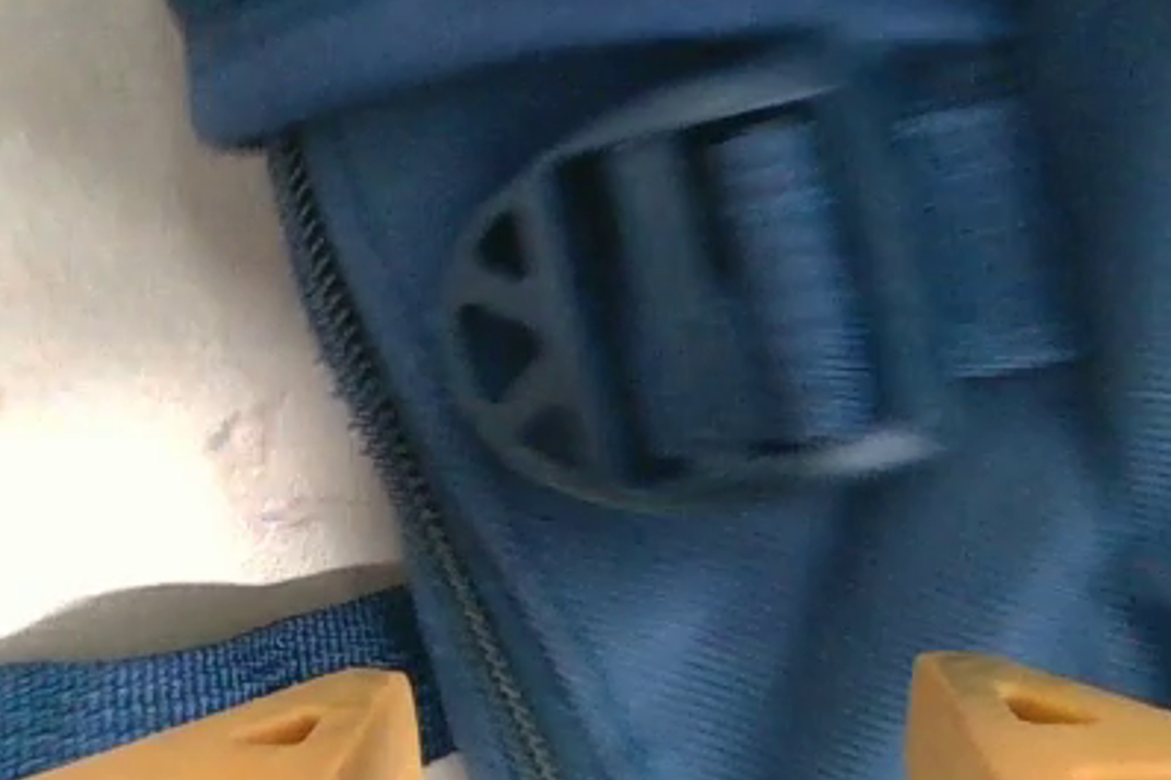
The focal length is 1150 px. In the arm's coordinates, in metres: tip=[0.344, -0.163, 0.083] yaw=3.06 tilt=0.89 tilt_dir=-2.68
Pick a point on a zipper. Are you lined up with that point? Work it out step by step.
Zipper: at (342, 339)
Spot straight below the gripper: (254, 551)
Offset right in the image ≈ -0.006 m, ignoring height (the point only appears right of the landing spot because of the viewpoint)
Offset up in the image ≈ 0.029 m
Image right, in the arm's axes = (cos(yaw), sin(yaw)) = (cos(3.06), sin(3.06)) = (-0.997, 0.082)
Image up, in the arm's axes = (-sin(yaw), cos(yaw)) = (-0.082, -0.997)
Move = offset right * image right + offset up * image up = -0.006 * (-0.997, 0.082) + 0.029 * (-0.082, -0.997) = (0.004, -0.029) m
Target = tip + move = (0.344, -0.163) + (0.004, -0.029) = (0.348, -0.192) m
Distance to move = sqrt(0.004^2 + (-0.029)^2) = 0.029 m
Lined up (within 0.02 m)? 0.029 >= 0.02, so no
